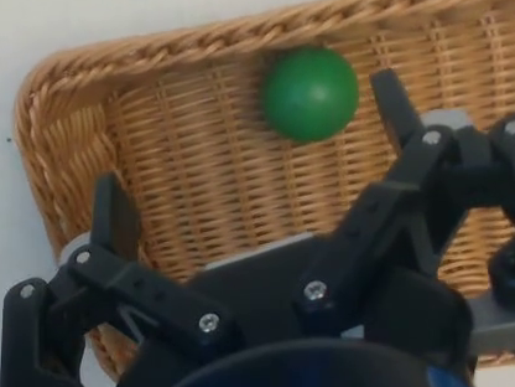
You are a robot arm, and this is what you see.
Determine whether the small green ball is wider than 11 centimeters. no
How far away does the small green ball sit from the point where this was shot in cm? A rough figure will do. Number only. 34
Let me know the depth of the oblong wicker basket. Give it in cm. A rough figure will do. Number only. 38
